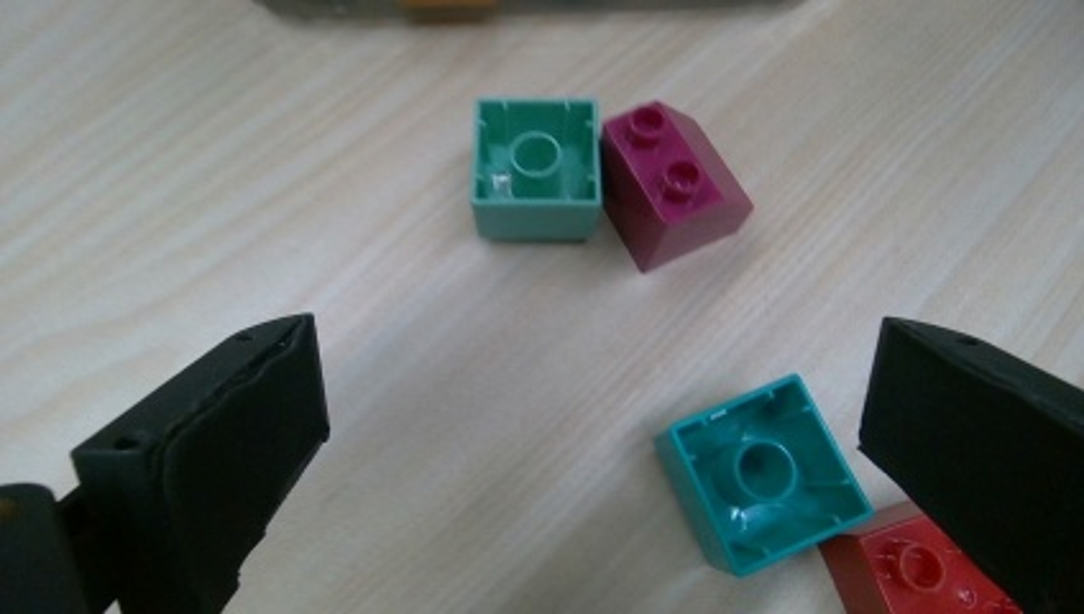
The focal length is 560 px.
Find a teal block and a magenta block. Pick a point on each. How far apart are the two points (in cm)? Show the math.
Teal block: at (535, 198), depth ≈ 14.5 cm
Magenta block: at (678, 205), depth ≈ 12.8 cm
Gap across the image ≈ 3.4 cm
Depth gap = 14.5 − 12.8 = 1.7 cm
Straight-line distance = √(gap across the image² + depth gap²) = √(3.4² + 1.7²) = 3.8 cm
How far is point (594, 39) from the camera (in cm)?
18.1
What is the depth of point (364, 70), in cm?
17.7
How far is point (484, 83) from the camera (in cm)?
17.5
